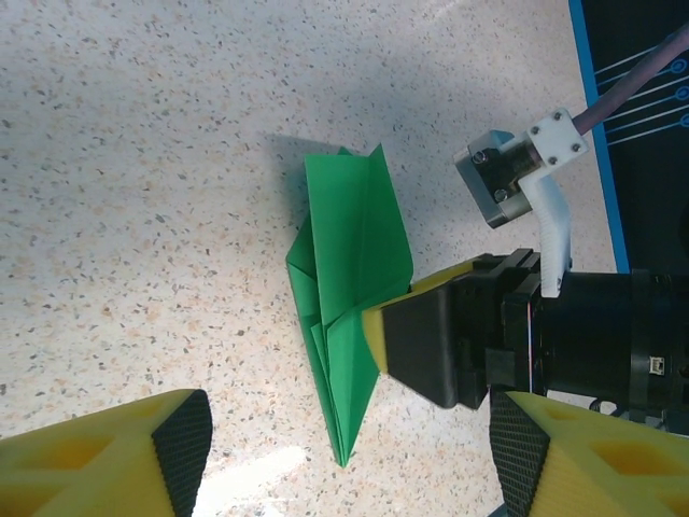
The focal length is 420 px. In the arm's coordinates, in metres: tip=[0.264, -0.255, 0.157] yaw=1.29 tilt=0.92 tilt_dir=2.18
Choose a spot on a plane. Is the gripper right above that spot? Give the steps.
Plane: at (345, 260)
Going straight down, the gripper lands at: (163, 370)
Gap right in the picture ≈ 0.099 m
Gap up in the picture ≈ 0.065 m
Picture right, in the arm's axes = (cos(yaw), sin(yaw)) = (cos(1.29), sin(1.29)) = (0.277, 0.961)
Picture up, in the arm's axes = (-sin(yaw), cos(yaw)) = (-0.961, 0.277)
Move = gap right · picture right + gap up · picture up = 0.099 · (0.277, 0.961) + 0.065 · (-0.961, 0.277) = (-0.035, 0.113) m
New position = tip + move = (0.264, -0.255) + (-0.035, 0.113) = (0.229, -0.142) m
Length of the move = √((-0.035)² + 0.113²) = 0.118 m
Lined up (within 0.02 m)? 0.118 ≥ 0.02, so no
